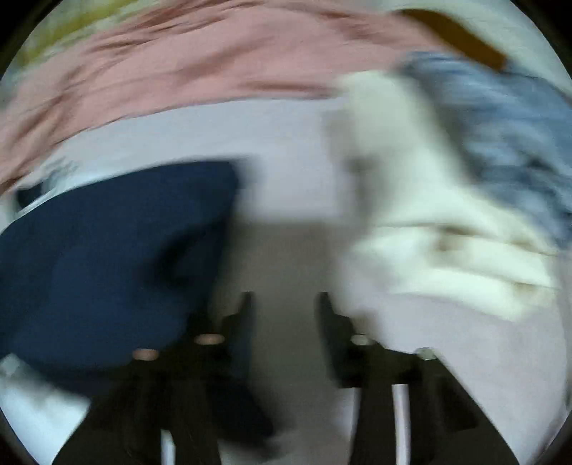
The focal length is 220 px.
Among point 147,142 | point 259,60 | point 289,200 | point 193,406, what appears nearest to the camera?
point 193,406

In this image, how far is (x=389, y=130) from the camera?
0.13m

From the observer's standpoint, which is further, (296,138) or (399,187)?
(296,138)

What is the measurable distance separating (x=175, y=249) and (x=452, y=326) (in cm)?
21.9

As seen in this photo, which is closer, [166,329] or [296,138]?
[166,329]

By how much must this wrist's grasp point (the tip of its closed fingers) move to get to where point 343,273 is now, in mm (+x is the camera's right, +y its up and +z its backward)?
(39, 14, -20)

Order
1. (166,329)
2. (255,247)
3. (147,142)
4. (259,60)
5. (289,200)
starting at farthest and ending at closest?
(259,60) → (147,142) → (289,200) → (255,247) → (166,329)

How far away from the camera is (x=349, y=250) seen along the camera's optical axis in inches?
6.26

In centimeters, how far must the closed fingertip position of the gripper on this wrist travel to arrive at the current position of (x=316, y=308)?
2.1

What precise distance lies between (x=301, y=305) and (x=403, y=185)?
0.316ft

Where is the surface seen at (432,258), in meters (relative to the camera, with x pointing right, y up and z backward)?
(0.098, -0.011, -0.123)

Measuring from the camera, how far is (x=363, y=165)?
0.522ft

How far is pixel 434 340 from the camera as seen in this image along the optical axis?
0.404 ft

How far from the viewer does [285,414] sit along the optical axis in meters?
0.10

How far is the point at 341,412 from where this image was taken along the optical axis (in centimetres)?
9.9

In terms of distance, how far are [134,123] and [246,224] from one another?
0.883 ft

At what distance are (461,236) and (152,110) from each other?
40.4 cm

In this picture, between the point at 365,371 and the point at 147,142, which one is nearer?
the point at 365,371

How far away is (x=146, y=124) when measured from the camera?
0.772 ft

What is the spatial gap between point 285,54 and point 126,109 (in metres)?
0.28

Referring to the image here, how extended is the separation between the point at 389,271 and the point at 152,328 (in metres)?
0.16

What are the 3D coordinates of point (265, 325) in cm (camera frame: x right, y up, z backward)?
(-1.2, -5.1, -12.7)

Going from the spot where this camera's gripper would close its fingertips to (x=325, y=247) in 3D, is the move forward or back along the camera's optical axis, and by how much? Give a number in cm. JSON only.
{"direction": "forward", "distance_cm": 3.0}

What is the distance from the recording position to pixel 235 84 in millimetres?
269

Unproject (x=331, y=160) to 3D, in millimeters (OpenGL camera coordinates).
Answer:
(48, 84, -214)

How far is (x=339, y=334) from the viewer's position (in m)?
0.08

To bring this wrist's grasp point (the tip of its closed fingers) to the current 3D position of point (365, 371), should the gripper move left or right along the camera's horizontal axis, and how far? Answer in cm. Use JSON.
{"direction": "right", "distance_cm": 2.6}
